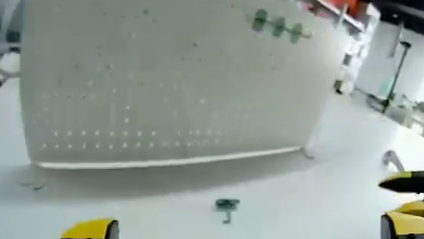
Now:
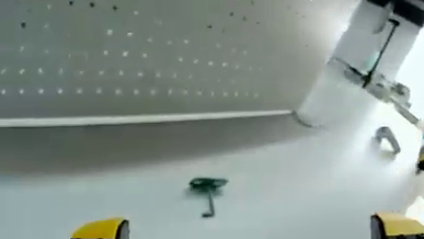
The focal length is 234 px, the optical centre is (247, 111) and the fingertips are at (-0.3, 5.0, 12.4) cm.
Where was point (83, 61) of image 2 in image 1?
[126, 125]
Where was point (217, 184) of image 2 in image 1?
[233, 205]
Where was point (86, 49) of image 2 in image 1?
[127, 116]
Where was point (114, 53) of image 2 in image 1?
[149, 119]
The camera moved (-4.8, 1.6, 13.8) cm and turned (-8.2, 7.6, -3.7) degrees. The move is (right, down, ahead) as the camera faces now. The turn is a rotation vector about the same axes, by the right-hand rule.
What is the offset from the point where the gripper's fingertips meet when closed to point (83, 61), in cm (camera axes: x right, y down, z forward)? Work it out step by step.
In image 1: (126, 125)
Lens distortion: too large to triangulate
Depth ≈ 21.0 cm
Right of the camera ≈ -18.3 cm
Down from the camera ≈ -5.5 cm
From the fingertips = (right, down, depth) − fingertips = (-18.3, -5.5, 21.0) − (-0.3, 5.0, 12.4) = (-18.0, -10.5, 8.6) cm
Would closing now pinch that exact spot? no
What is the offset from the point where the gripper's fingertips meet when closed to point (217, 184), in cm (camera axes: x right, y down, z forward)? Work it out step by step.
In image 1: (233, 205)
Lens distortion: too large to triangulate
Depth ≈ 26.2 cm
Right of the camera ≈ -3.5 cm
Down from the camera ≈ 8.6 cm
From the fingertips = (right, down, depth) − fingertips = (-3.5, 8.6, 26.2) − (-0.3, 5.0, 12.4) = (-3.2, 3.6, 13.8) cm
Would closing now pinch that exact spot? no
